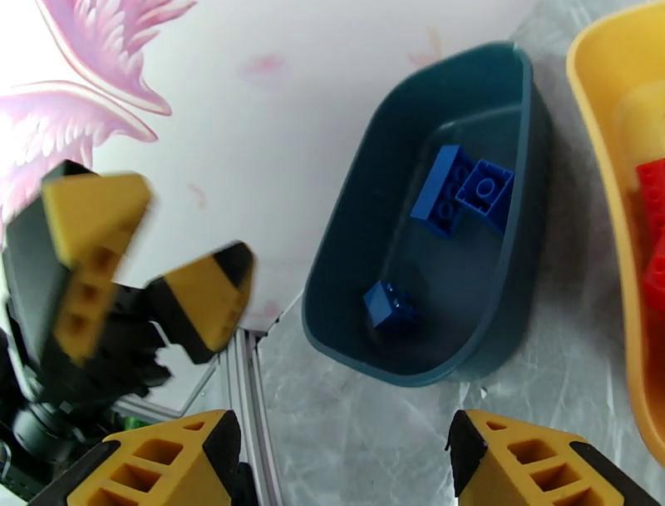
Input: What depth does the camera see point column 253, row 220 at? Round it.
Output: 43 cm.
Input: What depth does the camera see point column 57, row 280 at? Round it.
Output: 7 cm.
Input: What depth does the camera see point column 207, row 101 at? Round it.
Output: 33 cm.
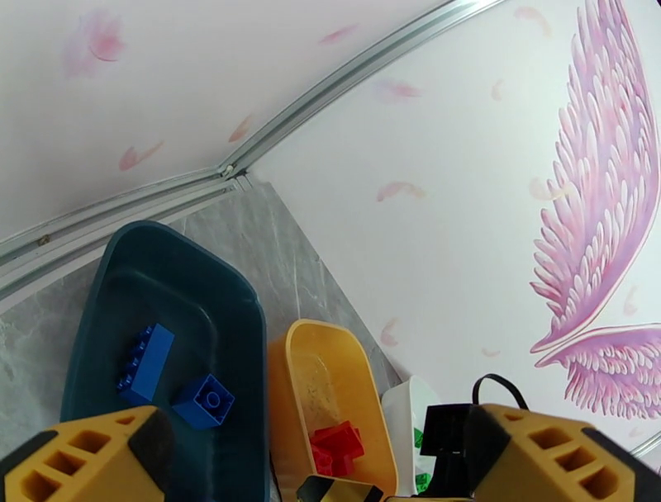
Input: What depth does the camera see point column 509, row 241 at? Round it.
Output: 51 cm.
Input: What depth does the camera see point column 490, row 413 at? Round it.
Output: 8 cm.
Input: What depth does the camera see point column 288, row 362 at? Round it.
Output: 32 cm.
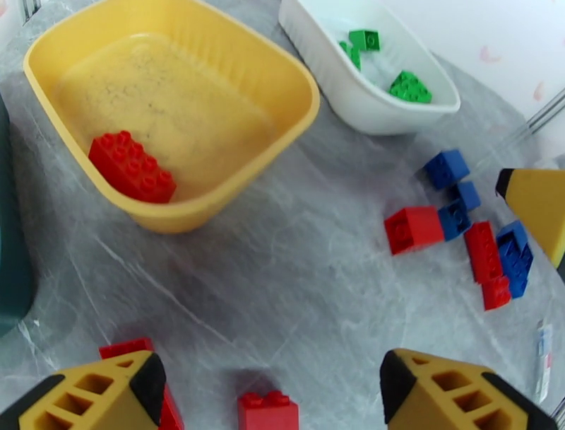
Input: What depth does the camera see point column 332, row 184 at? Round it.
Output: 25 cm.
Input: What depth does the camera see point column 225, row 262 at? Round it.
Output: 20 cm.
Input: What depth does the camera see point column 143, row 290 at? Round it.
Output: 18 cm.
